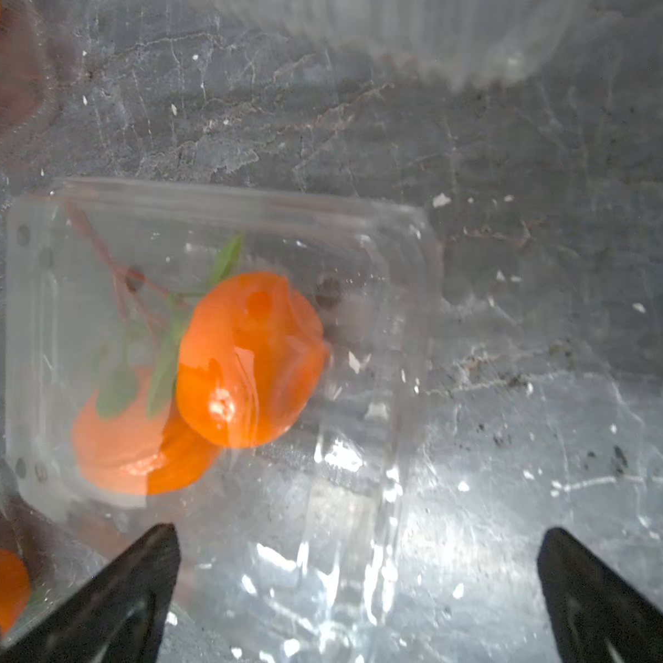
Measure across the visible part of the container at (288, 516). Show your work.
Physical span ≈ 23.6 cm
Opposite edges: (190, 618), (229, 188)
Apparent span = √((229 - 190)² + (618 - 188)²) = 432 px
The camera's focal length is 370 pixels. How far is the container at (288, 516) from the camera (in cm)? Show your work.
Depth = focal length × physical span / apparent span = 370 × 23.6 / 432 = 20.2 cm
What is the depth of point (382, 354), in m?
0.166
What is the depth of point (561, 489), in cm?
14.4
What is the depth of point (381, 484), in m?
0.172
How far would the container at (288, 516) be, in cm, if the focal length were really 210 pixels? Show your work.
Depth = focal length × physical span / apparent span = 210 × 23.6 / 432 = 11.5 cm
